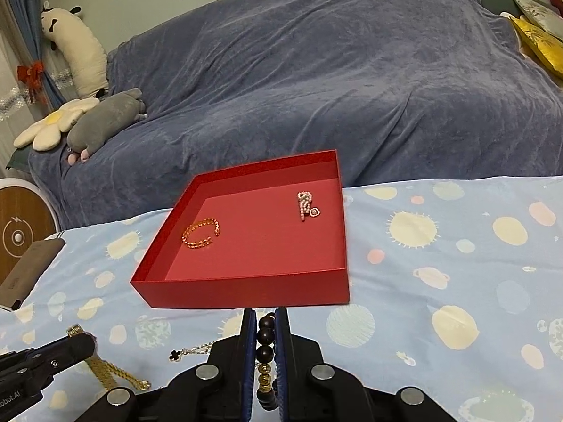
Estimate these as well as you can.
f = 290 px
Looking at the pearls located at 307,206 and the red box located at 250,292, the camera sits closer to the red box.
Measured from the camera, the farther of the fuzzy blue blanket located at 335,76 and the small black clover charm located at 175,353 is the fuzzy blue blanket.
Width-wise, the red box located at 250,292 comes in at 0.25 meters.
